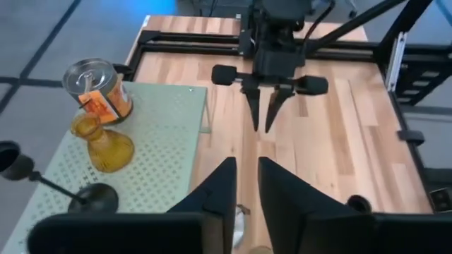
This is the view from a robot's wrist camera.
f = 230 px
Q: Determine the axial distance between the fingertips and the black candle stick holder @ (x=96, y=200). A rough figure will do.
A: Approx. 0.17 m
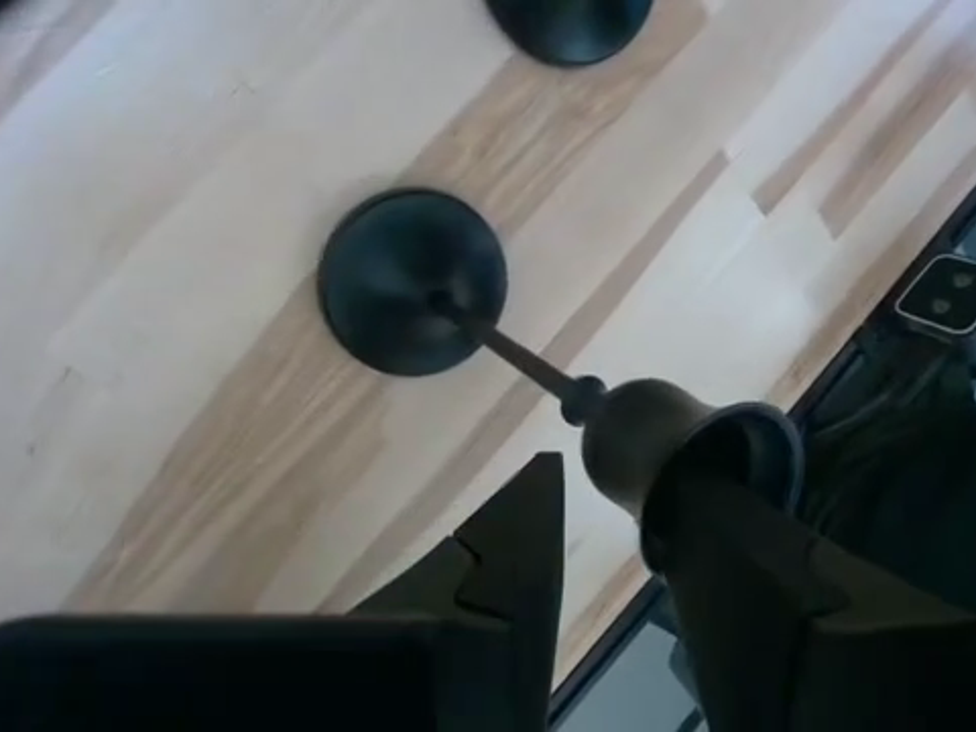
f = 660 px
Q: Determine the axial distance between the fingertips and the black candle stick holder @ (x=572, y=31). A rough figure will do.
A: Approx. 0.16 m
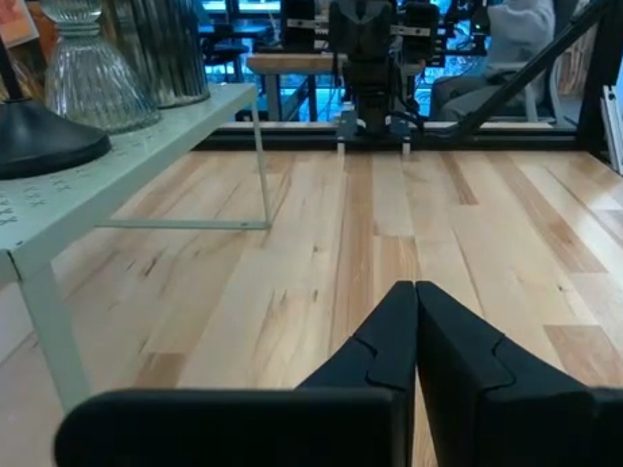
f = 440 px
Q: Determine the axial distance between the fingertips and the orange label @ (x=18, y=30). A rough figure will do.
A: Approx. 0.22 m
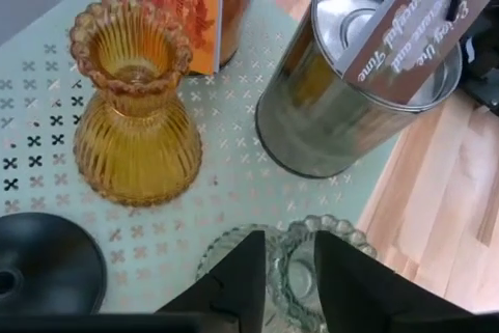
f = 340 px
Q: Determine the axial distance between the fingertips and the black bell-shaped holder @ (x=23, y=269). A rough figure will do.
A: Approx. 0.03 m
